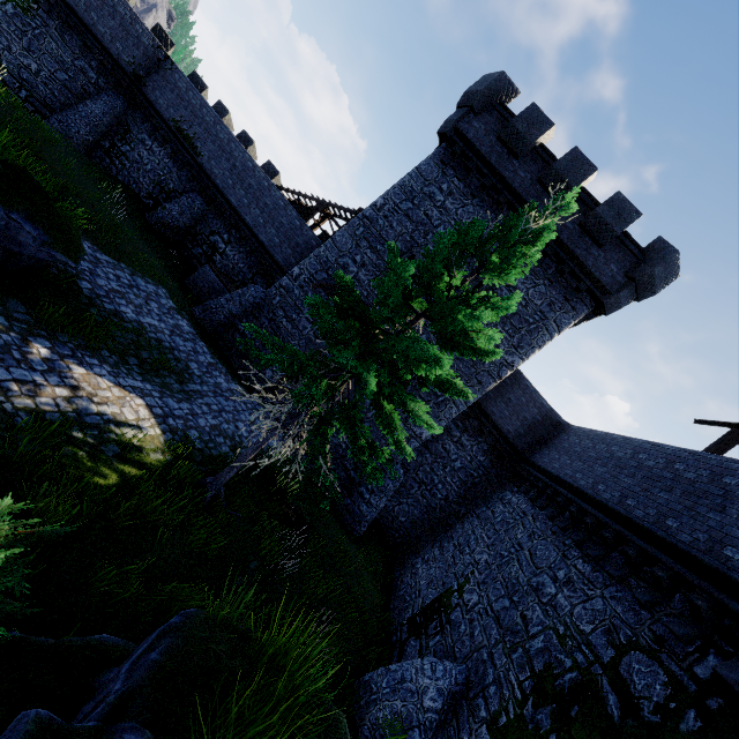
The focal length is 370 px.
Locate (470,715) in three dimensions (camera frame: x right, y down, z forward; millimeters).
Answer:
(2152, 7367, 7871)

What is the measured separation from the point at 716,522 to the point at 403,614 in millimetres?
10290

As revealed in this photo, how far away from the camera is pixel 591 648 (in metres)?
7.29

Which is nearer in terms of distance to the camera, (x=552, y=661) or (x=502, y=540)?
(x=552, y=661)

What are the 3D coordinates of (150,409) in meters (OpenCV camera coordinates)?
(-5.49, 1.00, 9.27)

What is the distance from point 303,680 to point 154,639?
1867mm

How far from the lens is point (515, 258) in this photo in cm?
771

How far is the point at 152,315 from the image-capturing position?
13.0 m

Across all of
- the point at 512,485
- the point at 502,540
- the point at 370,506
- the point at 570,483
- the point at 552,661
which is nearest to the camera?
the point at 552,661

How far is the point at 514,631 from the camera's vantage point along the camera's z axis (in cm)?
909

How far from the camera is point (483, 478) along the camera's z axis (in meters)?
18.3

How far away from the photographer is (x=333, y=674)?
8727 millimetres

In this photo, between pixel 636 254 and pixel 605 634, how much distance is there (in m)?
13.7

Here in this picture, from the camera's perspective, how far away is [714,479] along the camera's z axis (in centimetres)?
816

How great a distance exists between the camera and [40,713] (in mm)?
2688

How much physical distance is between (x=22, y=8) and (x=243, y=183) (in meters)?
14.2

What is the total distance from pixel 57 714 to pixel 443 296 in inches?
296

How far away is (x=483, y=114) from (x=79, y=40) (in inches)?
910

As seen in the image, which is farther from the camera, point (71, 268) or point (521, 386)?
point (521, 386)

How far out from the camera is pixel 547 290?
1567cm

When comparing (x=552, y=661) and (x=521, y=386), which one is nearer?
(x=552, y=661)

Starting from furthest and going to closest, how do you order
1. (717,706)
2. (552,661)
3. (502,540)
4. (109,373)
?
(502,540) > (109,373) > (552,661) > (717,706)

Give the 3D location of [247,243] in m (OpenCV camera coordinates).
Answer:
(-7.01, -7.28, 21.27)
